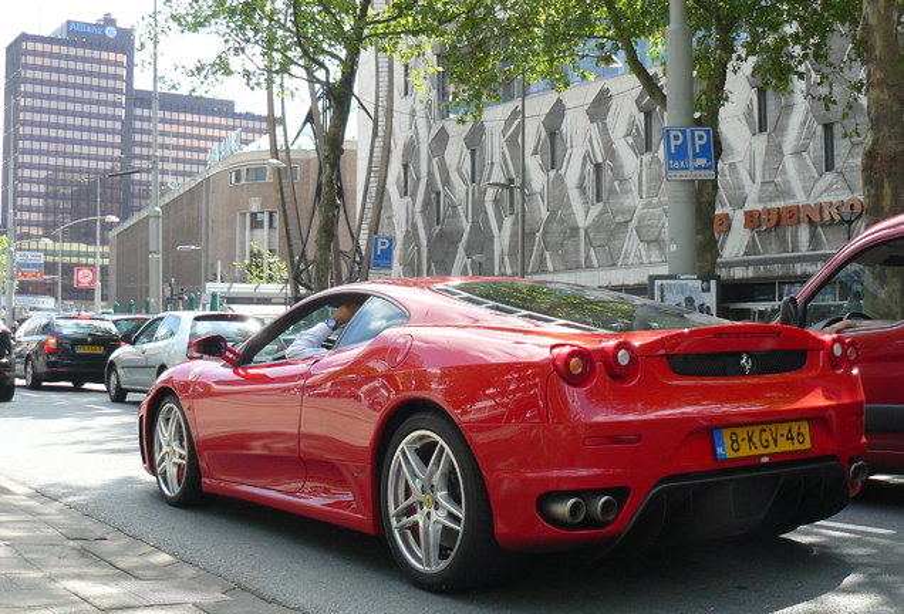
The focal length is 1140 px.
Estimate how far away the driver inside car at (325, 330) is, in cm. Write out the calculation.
Edge pixels: (284, 357), (359, 306)
Physical span: about 45.4 cm
Span in pixels = sqrt((359 - 284)^2 + (357 - 306)^2) = 91 px
Distance = focal length * physical span / span in pixels = 1140 * 45.4 / 91 = 568.7 cm
